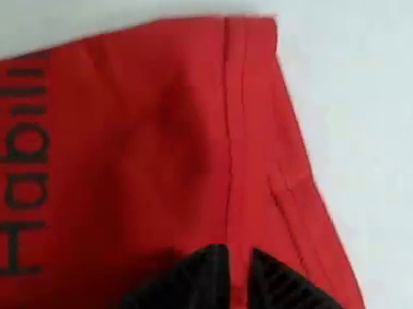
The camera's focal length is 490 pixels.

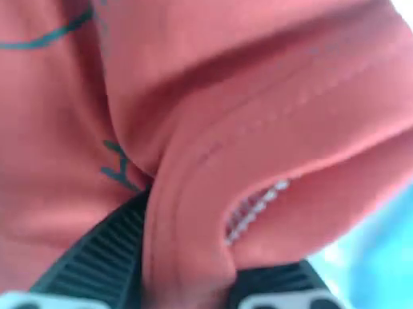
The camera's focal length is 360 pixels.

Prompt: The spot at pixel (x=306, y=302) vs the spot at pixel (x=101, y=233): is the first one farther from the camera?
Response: no

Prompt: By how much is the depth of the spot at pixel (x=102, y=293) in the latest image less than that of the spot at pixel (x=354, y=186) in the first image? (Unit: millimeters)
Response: 97 mm

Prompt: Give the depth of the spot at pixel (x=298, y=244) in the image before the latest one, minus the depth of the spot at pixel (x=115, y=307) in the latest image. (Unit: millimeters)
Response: 81 mm

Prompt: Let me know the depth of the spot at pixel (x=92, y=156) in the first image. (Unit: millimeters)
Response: 162 mm

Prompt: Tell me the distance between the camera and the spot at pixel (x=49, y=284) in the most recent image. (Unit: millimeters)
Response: 85 mm

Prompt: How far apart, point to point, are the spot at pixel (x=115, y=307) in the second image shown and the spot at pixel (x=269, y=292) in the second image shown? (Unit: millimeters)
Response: 35 mm

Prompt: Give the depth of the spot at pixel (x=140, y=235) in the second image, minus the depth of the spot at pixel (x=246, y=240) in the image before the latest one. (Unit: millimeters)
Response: -53 mm

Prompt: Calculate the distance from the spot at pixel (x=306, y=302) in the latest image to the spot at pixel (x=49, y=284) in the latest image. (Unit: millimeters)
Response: 58 mm

